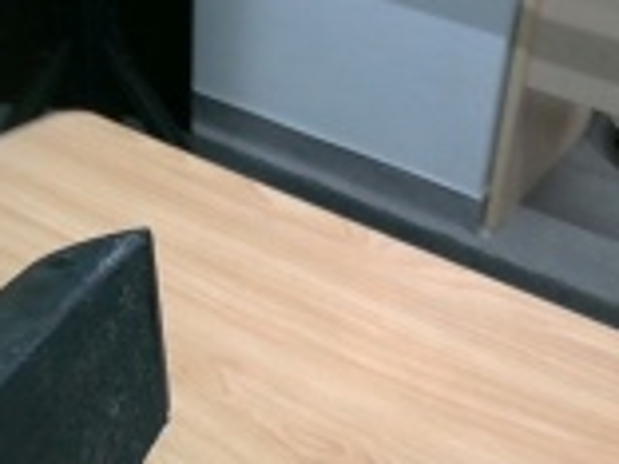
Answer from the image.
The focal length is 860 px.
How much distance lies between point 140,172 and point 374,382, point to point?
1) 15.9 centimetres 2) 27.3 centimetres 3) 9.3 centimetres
2
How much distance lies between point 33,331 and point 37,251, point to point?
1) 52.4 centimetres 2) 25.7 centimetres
1
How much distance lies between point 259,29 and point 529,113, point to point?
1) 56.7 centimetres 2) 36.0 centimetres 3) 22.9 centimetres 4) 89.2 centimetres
1
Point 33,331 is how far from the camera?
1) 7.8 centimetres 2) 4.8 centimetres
1
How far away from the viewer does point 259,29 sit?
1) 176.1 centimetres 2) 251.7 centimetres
1
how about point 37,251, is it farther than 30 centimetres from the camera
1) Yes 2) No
1
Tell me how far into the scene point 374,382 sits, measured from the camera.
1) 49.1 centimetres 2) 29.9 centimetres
1
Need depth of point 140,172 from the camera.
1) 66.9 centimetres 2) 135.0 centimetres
1
